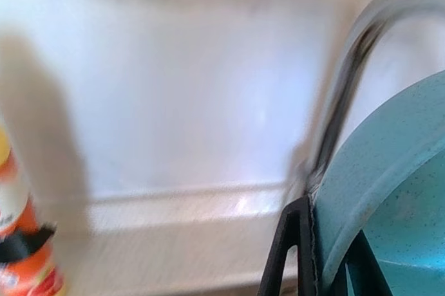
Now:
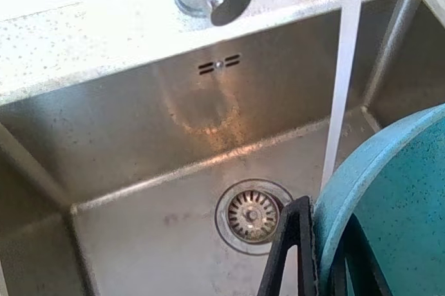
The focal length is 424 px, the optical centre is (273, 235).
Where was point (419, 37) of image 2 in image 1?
out of view
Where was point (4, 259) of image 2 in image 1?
out of view
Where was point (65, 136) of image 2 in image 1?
out of view
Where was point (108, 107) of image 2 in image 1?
out of view
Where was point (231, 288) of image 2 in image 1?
out of view
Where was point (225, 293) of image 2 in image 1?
out of view
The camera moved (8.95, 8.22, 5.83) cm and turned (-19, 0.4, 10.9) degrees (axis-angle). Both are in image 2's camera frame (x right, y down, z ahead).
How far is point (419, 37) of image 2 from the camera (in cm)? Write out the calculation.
Same point in image 1: out of view, so can't triangulate
Depth ~ 51.7 cm
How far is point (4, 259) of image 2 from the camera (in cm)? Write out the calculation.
Same point in image 1: out of view, so can't triangulate
Depth ~ 34.5 cm
